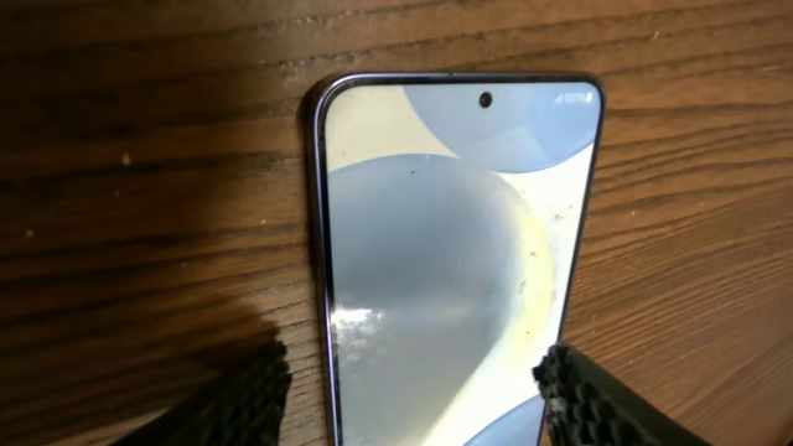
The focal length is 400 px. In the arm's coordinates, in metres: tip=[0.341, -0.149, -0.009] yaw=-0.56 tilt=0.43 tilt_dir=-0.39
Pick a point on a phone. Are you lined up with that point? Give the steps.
Phone: pixel (452, 155)
Going straight down, the gripper lands at: (377, 341)
Error right in the image ≈ 0.019 m
Error up in the image ≈ 0.047 m
Image right, in the arm's axes = (cos(yaw), sin(yaw)) = (cos(-0.56), sin(-0.56)) = (0.847, -0.531)
Image up, in the arm's axes = (-sin(yaw), cos(yaw)) = (0.531, 0.847)
Move = error right × image right + error up × image up = 0.019 × (0.847, -0.531) + 0.047 × (0.531, 0.847) = (0.041, 0.030) m
New position = tip + move = (0.341, -0.149) + (0.041, 0.030) = (0.382, -0.119) m
Length of the move = √(0.041² + 0.030²) = 0.051 m
Lined up (within 0.02 m)? 0.051 ≥ 0.02, so no
